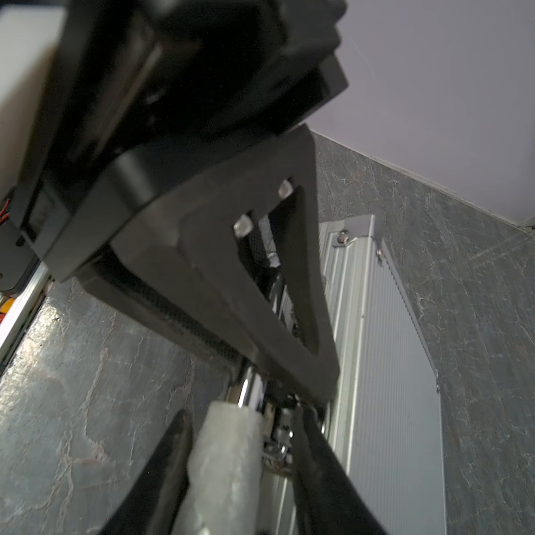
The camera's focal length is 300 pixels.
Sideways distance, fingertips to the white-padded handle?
left by 4 millimeters

